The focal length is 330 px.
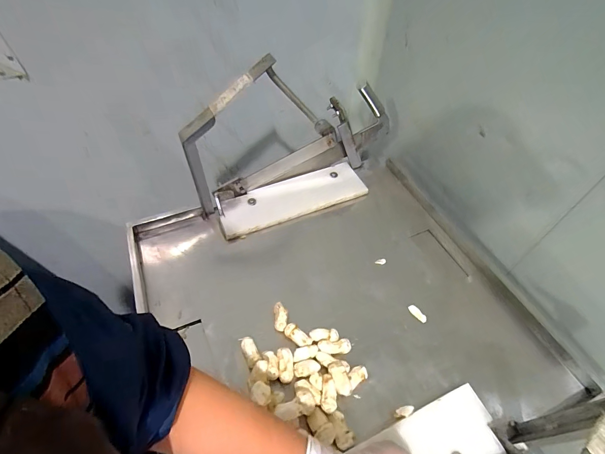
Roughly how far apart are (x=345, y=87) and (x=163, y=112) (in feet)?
1.515

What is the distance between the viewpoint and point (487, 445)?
42.7cm

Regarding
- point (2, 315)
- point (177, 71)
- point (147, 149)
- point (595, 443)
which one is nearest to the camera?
point (2, 315)

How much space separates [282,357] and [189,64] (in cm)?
59.1

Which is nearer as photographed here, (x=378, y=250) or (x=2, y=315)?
(x=2, y=315)

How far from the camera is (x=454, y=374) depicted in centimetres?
49.0

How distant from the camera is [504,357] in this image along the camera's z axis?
521 millimetres

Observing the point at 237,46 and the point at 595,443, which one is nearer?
the point at 595,443

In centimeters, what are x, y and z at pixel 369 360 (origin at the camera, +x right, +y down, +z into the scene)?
(10.3, 20.6, 50.7)

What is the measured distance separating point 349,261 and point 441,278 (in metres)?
0.164

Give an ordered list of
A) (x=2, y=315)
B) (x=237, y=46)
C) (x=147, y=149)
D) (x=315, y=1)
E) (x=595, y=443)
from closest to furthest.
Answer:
(x=2, y=315) → (x=595, y=443) → (x=315, y=1) → (x=237, y=46) → (x=147, y=149)

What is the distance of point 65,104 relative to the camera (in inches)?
25.05

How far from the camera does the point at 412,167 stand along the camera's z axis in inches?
29.74

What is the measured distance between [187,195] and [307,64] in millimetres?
458

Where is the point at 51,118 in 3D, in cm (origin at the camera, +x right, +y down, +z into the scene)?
(-49.4, -21.4, 65.0)

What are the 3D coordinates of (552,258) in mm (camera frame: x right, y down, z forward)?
(420, 52, 554)

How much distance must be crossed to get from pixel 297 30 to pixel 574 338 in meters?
0.718

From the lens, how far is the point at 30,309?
18.5 centimetres

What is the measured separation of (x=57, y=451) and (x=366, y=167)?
2.319ft

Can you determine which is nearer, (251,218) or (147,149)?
(251,218)

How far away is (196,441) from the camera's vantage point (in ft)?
0.984

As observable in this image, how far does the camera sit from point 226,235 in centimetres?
63.6

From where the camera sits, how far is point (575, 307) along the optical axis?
530 millimetres
